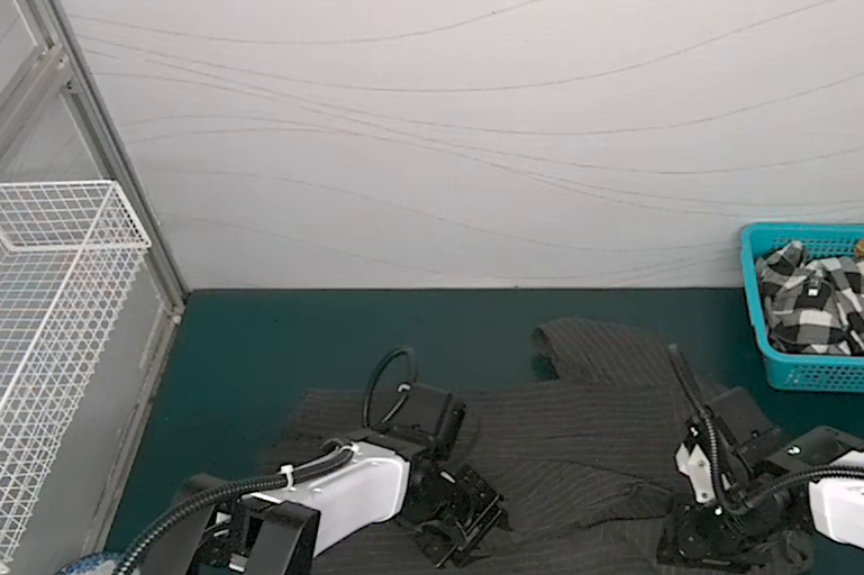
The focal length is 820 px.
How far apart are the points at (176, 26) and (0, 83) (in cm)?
19.7
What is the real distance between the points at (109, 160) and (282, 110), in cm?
23.8
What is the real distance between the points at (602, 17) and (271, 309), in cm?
65.2
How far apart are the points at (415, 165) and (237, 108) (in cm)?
23.1
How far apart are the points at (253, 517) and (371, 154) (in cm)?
66.7
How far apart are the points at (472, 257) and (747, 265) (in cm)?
40.0
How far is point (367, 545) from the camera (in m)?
0.97
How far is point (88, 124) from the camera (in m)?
1.02
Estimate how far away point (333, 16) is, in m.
0.95
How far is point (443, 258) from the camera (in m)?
1.22
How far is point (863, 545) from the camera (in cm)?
61.4
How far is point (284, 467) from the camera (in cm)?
56.1
